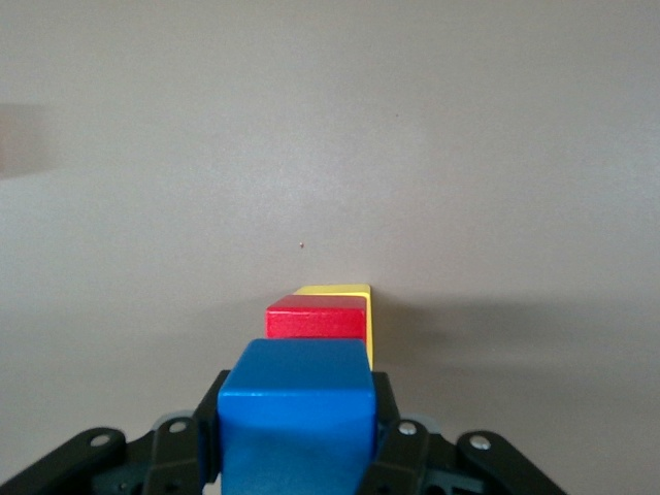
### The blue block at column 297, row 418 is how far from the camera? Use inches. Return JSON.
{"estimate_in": 4.9}

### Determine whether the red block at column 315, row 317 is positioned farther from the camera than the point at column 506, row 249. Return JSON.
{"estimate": false}

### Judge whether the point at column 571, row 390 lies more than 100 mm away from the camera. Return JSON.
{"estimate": true}

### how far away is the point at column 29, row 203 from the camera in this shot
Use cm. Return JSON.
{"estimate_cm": 31.4}

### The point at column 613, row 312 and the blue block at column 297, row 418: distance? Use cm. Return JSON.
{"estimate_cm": 25.5}

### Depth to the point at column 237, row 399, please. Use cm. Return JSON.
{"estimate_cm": 12.4}

